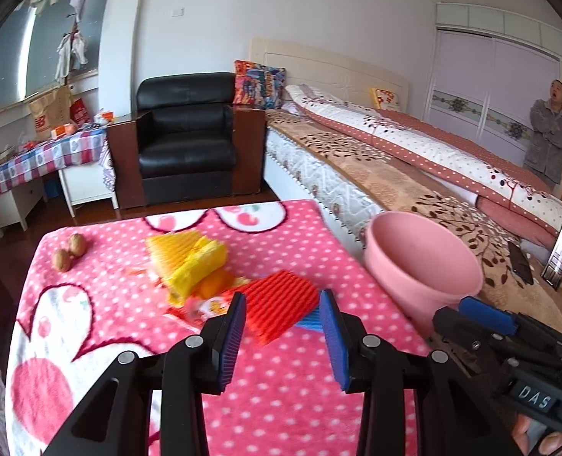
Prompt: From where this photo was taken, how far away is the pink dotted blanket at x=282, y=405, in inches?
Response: 6.3 inches

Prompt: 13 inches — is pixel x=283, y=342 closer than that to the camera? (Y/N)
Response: Y

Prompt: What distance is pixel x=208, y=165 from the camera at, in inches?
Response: 48.5 inches

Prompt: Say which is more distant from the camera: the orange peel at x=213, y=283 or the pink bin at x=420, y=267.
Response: the pink bin

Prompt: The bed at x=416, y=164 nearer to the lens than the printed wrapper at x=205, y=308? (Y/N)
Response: N

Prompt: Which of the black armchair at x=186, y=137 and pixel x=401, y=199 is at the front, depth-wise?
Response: pixel x=401, y=199

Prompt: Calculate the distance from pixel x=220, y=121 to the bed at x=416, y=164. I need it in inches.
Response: 50.6 inches

